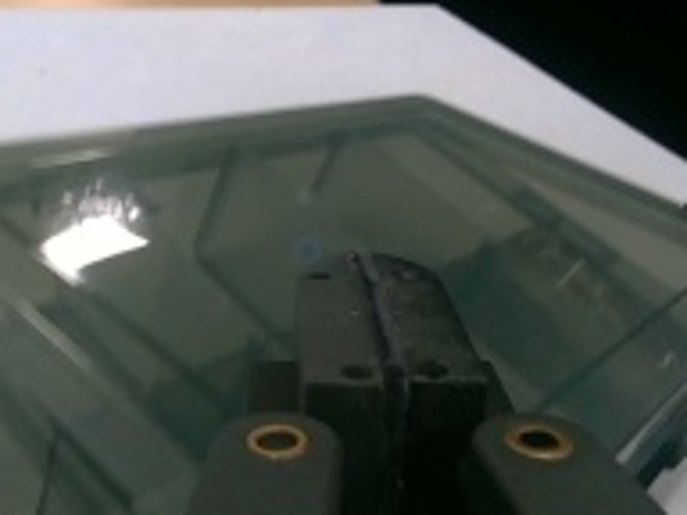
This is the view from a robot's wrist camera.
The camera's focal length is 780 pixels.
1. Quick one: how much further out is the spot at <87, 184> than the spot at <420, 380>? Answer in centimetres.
around 10.1 cm
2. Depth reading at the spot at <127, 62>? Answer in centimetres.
around 33.0 cm
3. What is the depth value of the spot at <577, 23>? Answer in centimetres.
around 105.8 cm
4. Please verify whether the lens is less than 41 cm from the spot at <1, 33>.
yes
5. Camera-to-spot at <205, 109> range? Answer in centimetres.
around 32.7 cm
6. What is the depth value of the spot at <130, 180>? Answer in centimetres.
around 19.1 cm
